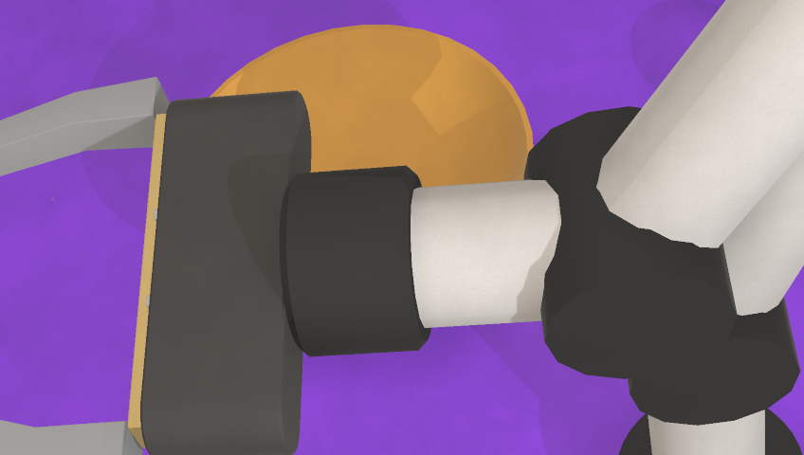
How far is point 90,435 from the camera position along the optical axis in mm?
611

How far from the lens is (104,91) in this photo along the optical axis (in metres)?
0.68

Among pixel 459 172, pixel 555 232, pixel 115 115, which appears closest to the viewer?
pixel 555 232

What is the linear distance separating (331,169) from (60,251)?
0.15m

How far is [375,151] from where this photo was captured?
3.230 ft

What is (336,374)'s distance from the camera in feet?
3.00

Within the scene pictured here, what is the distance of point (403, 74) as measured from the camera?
980 mm

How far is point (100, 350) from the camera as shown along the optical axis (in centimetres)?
94.6

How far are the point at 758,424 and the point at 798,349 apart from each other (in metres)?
0.14

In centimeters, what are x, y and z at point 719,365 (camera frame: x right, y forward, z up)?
(11.5, 67.7, -5.0)

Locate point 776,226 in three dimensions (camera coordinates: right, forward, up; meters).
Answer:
(0.126, 0.626, 0.000)

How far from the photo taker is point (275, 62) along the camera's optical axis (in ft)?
3.20

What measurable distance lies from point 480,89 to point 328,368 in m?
0.16

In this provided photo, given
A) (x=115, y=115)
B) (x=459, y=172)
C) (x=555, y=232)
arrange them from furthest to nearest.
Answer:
(x=459, y=172), (x=115, y=115), (x=555, y=232)

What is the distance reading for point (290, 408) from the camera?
615mm

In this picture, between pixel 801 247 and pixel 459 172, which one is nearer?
pixel 801 247

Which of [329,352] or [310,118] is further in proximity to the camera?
[310,118]

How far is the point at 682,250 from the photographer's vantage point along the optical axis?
59.0cm

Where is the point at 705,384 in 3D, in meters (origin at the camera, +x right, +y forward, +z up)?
(0.112, 0.687, -0.058)

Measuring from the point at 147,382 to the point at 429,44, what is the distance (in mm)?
396

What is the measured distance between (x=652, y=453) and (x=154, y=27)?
42.5cm

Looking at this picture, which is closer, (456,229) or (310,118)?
(456,229)

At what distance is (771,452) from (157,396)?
32.1 centimetres
